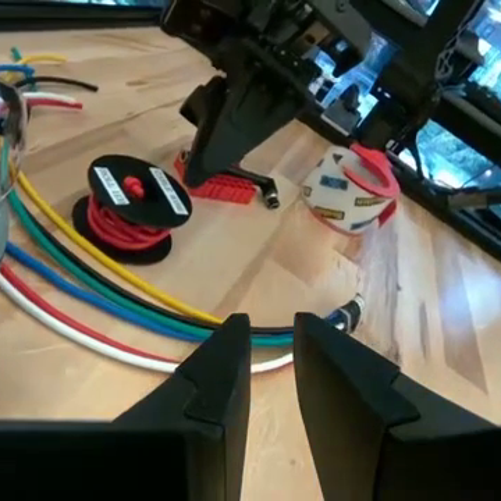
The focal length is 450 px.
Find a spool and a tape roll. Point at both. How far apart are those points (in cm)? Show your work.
Spool: pixel (137, 206), depth: about 26.0 cm
Tape roll: pixel (350, 187), depth: about 43.3 cm
Offset across the image: about 17.7 cm
Depth offset = 43.3 - 26.0 = 17.3 cm
Straight-line distance = sqrt(offset across the image^2 + depth offset^2) = sqrt(17.7^2 + 17.3^2) = 24.8 cm
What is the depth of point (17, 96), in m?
0.152
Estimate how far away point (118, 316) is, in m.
0.240
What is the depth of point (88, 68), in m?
0.447
